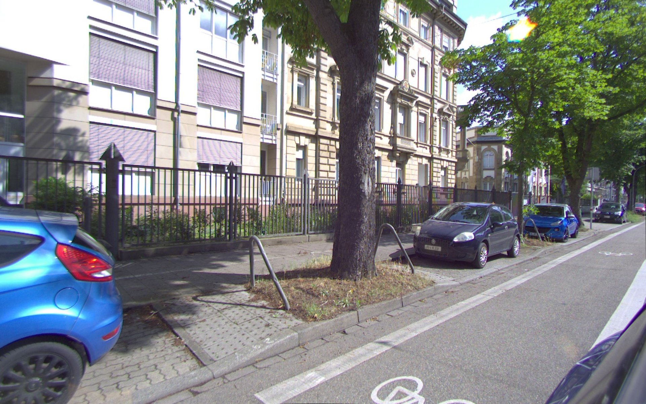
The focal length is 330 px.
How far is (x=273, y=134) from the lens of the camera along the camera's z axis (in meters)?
16.7

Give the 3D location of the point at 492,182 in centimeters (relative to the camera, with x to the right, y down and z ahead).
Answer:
(2004, -172, 3849)

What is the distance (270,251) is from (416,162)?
19582mm

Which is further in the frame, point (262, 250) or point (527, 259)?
point (527, 259)

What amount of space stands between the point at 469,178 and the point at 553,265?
34012mm

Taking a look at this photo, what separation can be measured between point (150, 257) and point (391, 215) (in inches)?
379

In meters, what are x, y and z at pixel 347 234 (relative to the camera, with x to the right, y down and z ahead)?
(0.46, 0.57, 5.44)

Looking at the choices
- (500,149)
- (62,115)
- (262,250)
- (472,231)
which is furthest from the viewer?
(500,149)

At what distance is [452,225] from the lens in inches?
312

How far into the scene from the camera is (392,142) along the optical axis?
23.2 m

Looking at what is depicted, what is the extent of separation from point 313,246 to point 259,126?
8547 millimetres

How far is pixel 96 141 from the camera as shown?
38.2 feet

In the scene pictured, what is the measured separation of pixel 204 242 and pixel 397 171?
18.3m

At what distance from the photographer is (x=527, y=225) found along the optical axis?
12717 millimetres

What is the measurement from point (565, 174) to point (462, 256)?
589 inches

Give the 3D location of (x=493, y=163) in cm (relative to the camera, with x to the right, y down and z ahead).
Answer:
(1988, -376, 3811)

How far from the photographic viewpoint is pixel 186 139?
45.0 feet

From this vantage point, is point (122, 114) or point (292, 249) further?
point (122, 114)

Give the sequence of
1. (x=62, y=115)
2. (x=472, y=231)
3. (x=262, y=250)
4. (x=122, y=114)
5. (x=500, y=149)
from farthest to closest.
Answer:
(x=500, y=149) > (x=122, y=114) > (x=62, y=115) > (x=262, y=250) > (x=472, y=231)

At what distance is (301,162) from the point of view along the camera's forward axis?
18.5 meters

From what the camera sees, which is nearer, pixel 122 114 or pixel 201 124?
pixel 122 114

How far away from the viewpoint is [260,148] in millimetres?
17028

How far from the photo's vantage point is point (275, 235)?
33.2 ft
